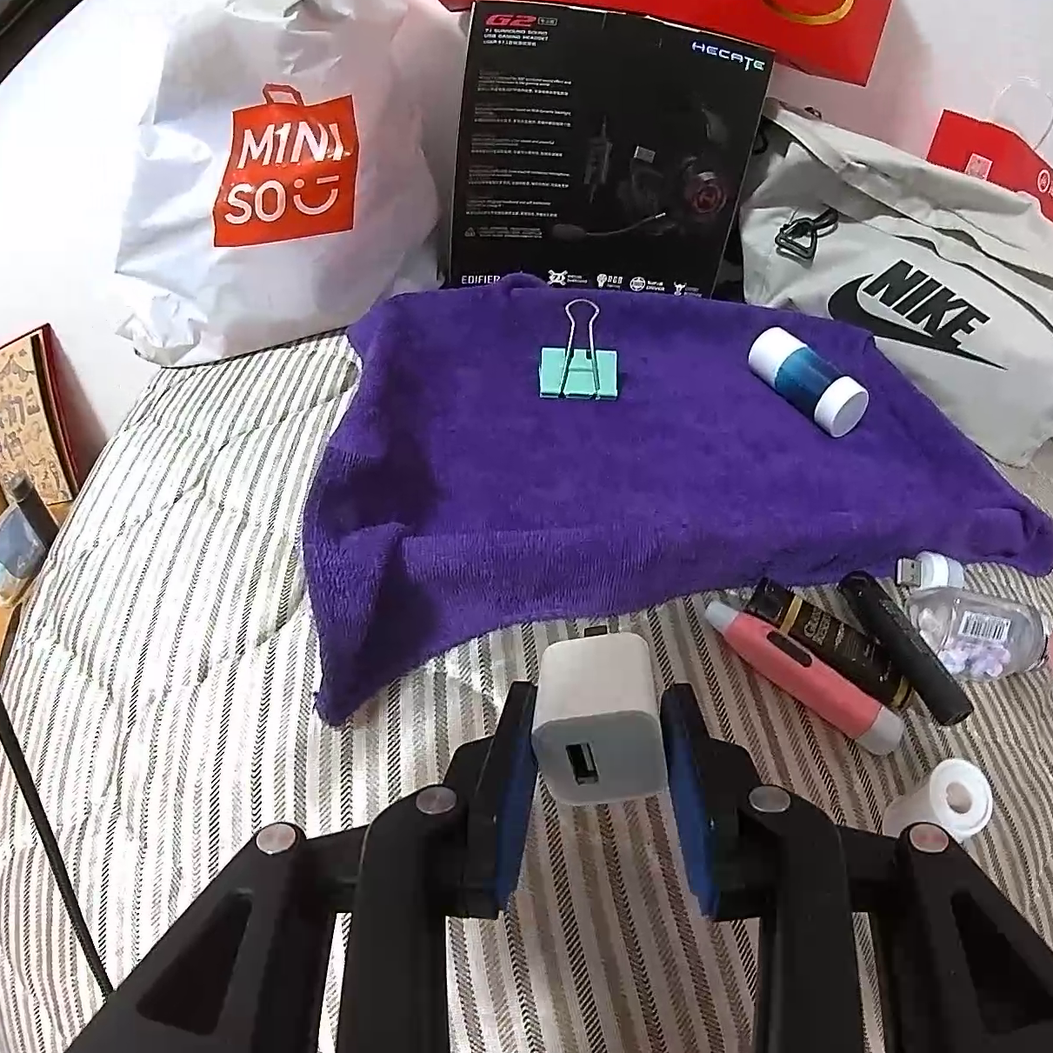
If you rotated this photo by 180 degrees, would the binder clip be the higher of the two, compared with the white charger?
No.
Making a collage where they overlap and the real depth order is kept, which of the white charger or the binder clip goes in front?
The white charger.
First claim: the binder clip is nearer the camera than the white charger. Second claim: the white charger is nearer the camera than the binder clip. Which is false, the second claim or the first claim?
The first claim.
